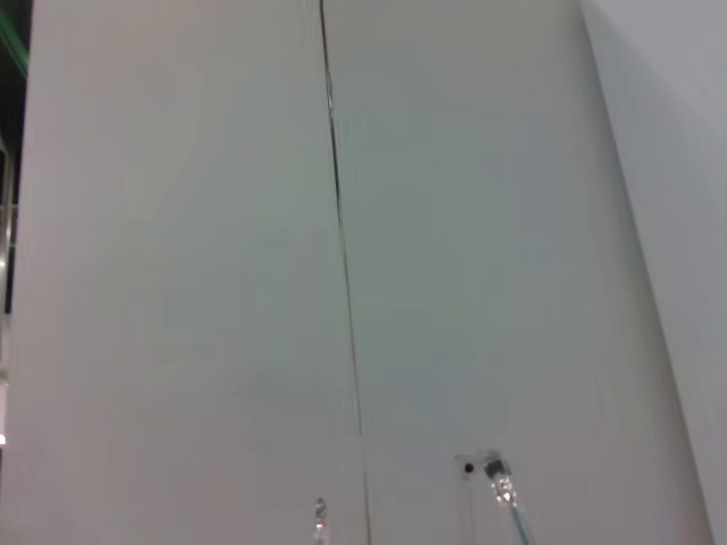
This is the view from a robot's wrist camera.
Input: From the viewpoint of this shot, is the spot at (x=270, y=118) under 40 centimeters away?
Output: no
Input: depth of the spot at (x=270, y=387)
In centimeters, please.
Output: I'd say 78.4 centimeters.
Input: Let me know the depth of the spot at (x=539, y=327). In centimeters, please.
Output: Close to 83.0 centimeters.
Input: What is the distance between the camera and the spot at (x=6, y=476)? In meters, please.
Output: I'd say 0.734 meters.
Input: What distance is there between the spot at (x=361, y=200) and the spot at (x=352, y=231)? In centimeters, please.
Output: It comes to 4.4 centimeters.
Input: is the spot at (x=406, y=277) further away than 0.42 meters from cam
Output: yes
